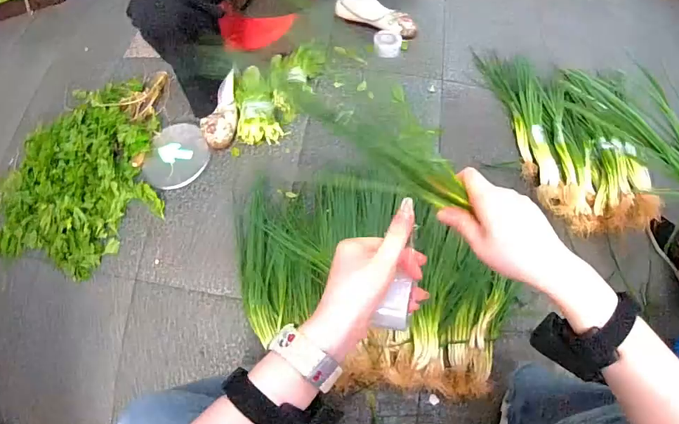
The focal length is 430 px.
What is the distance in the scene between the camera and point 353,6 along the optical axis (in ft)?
3.612

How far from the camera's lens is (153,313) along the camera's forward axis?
836 mm

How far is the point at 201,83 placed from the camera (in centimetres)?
83.1

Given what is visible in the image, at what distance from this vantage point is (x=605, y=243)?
0.873m

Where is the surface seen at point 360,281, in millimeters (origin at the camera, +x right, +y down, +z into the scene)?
(15, 52, 324)

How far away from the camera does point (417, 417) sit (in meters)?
0.737

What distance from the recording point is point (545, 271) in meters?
0.299

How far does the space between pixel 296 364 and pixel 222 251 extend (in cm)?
63.3

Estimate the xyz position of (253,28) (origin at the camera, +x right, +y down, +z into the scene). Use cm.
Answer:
(-20.7, -42.7, 93.1)

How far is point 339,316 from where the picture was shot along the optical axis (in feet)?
1.019

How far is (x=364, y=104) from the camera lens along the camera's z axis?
3.375 feet

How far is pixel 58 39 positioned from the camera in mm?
1218

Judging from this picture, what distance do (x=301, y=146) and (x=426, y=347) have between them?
520 mm

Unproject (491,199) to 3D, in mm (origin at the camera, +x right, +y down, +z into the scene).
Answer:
(123, -11, 337)
